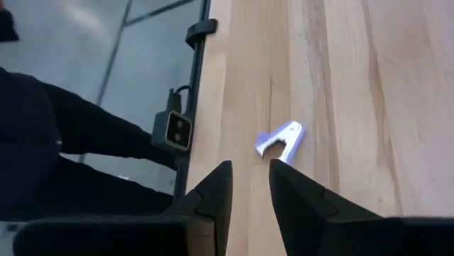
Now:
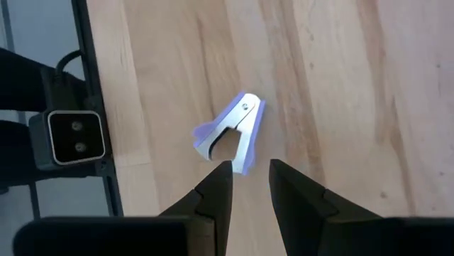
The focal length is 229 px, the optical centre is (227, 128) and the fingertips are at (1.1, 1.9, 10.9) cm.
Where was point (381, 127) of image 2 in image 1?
[381, 156]
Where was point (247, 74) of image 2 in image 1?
[296, 111]
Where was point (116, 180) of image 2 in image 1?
[187, 169]
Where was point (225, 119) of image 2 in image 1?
[277, 134]
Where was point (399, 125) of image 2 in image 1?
[393, 155]
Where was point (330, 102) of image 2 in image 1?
[348, 137]
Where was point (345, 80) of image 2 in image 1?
[359, 125]
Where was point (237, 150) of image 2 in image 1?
[281, 155]
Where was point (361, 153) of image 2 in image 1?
[366, 172]
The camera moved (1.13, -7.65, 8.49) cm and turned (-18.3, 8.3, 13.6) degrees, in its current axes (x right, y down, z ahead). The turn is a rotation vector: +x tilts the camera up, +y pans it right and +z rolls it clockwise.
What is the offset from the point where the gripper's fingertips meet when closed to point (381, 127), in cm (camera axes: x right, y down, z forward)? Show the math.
Same point in image 1: (381, 156)
Lens distortion: small
With the camera's turn undone = (381, 156) rotated by (18.3, -8.3, -13.6) degrees = (335, 51)
Parallax in y = 51 - 127 = -76 px
Pixels from centre = 51 - 128 = -77 px
Depth = (focal length · move down - pixels from centre · move ahead) / parallax = (229 · (-7.65) - (-77) · 8.49) / (-76) = (-1751.85 - (-653.73)) / (-76) = -1098.12 / (-76) = 14.4 cm
Right of the camera ≈ 9.8 cm
Down from the camera ≈ -0.1 cm
Offset = (right, down, depth) - fingertips = (9.8, -0.1, 14.4) - (1.1, 1.9, 10.9) = (8.7, -2.0, 3.5) cm
Is that point where the fingertips would close? no
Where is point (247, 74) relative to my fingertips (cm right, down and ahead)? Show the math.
Same point in image 1: (296, 111)
Lens distortion: small
With the camera's turn undone = (296, 111) rotated by (18.3, -8.3, -13.6) degrees = (250, 22)
Parallax in y = 22 - 74 = -52 px
Pixels from centre = 22 - 128 = -106 px
Depth = (focal length · move down - pixels from centre · move ahead) / parallax = (229 · (-7.65) - (-106) · 8.49) / (-52) = (-1751.85 - (-899.94)) / (-52) = -851.91 / (-52) = 16.4 cm
Right of the camera = (x - centre x) · depth / focal length = (247 - 227) · 16.4 / 229 = 1.4 cm
Down from the camera = (y - centre y) · depth / focal length = (74 - 128) · 16.4 / 229 = -3.9 cm
Offset = (right, down, depth) - fingertips = (1.4, -3.9, 16.4) - (1.1, 1.9, 10.9) = (0.3, -5.8, 5.5) cm
Is that point where the fingertips would close? no
